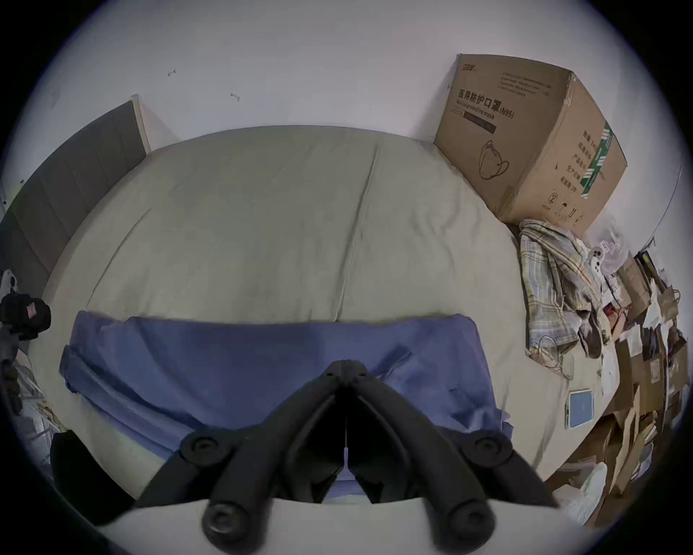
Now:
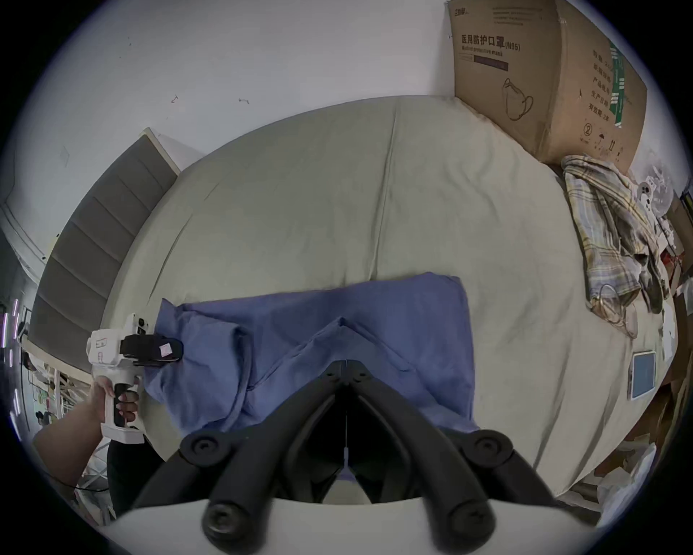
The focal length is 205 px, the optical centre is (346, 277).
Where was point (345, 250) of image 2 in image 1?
[311, 284]
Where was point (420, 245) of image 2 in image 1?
[383, 290]
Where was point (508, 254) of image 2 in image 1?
[460, 306]
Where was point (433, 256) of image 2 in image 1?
[394, 302]
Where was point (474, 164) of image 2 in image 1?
[440, 216]
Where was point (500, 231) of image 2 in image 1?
[455, 284]
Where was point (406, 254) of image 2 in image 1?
[370, 297]
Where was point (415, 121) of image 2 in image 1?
[393, 162]
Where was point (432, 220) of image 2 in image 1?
[396, 267]
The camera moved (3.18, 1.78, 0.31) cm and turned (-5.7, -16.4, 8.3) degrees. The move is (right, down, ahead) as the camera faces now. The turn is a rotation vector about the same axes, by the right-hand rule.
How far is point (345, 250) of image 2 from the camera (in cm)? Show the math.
Match in image 1: (311, 284)
Lens distortion: small
With the camera's turn undone = (311, 284) rotated by (5.7, 16.4, -8.3) degrees = (370, 264)
Shift in x = 370 - 345 = 25 px
Pixels from centre = 370 - 346 = 24 px
Depth = (focal length × move right - pixels from centre × move ahead) / shift = (205 × 3.18 - 24 × 0.31) / 25 = (651.9 - 7.44) / 25 = 644.46 / 25 = 25.8 cm
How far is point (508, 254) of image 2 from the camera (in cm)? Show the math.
Match in image 1: (460, 306)
Lens distortion: too large to triangulate
Depth ≈ 20.6 cm
